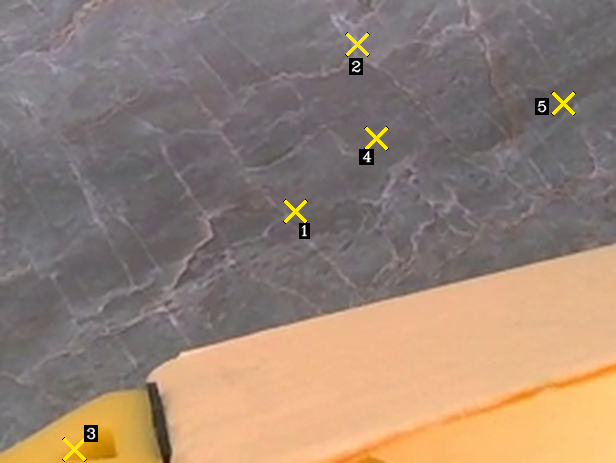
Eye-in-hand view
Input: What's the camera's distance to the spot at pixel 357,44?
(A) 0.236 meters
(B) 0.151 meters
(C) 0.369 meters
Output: (A)
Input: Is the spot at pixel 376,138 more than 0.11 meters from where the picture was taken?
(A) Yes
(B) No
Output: (A)
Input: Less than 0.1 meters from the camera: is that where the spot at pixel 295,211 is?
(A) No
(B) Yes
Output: (A)
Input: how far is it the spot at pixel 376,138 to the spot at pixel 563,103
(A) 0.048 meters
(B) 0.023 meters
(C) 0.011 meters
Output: (A)
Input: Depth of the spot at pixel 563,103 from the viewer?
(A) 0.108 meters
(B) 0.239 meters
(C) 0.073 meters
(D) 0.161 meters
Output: (B)
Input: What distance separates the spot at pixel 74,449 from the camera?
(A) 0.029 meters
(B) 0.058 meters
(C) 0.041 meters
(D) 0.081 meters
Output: (D)
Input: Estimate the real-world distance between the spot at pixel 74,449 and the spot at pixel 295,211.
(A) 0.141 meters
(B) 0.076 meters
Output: (A)
